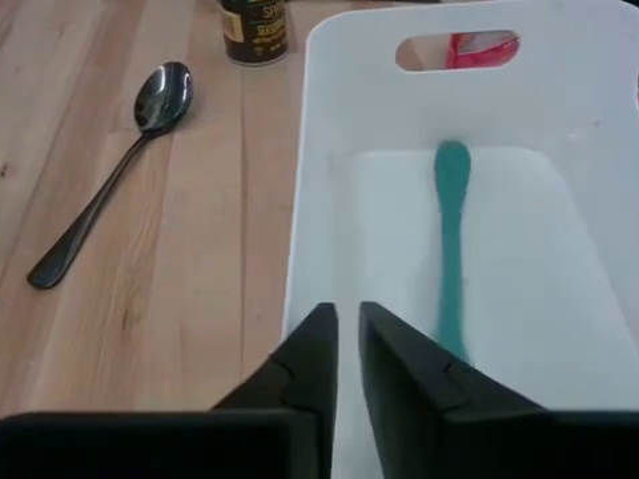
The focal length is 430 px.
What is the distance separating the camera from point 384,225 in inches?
8.95

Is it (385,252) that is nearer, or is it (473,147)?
(385,252)

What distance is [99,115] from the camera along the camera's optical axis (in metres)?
0.29

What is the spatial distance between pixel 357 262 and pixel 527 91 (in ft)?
0.42

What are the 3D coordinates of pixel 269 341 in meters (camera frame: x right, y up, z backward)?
(-0.022, -0.045, -0.192)

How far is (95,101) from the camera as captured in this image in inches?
11.89

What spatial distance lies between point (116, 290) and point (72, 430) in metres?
0.19

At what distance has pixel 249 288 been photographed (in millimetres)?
209

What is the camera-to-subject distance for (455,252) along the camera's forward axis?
21.5 cm

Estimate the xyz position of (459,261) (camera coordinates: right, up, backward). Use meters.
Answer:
(0.069, -0.011, -0.212)

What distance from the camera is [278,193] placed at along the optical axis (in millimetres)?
248

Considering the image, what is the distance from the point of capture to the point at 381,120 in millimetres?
245

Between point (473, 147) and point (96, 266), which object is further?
point (473, 147)

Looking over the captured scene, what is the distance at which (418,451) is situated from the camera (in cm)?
6.5

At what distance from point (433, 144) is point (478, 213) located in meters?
0.05

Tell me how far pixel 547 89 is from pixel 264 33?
0.632 feet

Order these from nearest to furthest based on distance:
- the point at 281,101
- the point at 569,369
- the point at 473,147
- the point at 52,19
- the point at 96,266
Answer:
1. the point at 569,369
2. the point at 96,266
3. the point at 473,147
4. the point at 281,101
5. the point at 52,19

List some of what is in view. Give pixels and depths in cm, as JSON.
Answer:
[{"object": "spoon", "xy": [451, 246], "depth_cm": 21.6}]
